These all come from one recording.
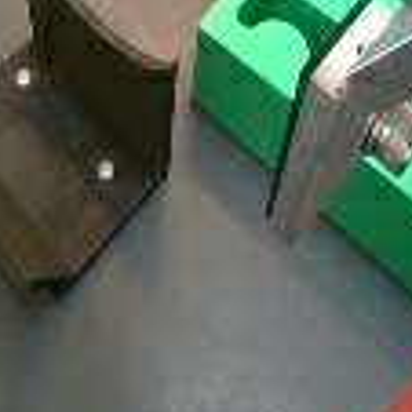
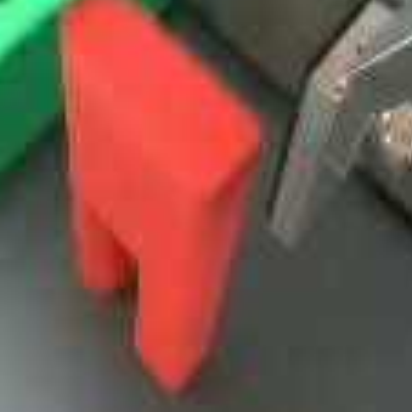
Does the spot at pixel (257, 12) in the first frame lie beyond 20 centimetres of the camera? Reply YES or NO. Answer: YES
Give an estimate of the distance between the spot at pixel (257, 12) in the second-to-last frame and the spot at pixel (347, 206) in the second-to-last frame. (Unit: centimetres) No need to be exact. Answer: 11 centimetres
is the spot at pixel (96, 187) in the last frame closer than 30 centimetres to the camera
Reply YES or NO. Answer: YES
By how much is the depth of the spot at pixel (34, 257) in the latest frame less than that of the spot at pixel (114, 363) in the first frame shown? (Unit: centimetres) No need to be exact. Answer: 6 centimetres
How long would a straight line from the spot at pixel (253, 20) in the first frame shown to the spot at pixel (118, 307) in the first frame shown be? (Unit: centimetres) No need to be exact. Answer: 16 centimetres
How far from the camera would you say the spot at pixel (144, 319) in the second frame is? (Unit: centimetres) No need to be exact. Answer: 20 centimetres
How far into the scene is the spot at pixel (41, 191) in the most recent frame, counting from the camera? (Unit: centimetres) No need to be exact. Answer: 25 centimetres
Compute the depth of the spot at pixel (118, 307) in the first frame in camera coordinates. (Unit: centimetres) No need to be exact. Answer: 31 centimetres
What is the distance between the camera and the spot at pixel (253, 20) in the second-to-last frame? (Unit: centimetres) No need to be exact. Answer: 37 centimetres
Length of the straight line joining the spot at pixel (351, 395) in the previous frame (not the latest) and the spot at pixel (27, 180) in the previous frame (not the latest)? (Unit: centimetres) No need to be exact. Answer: 20 centimetres
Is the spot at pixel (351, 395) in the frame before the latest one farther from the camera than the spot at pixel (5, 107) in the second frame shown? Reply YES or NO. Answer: YES
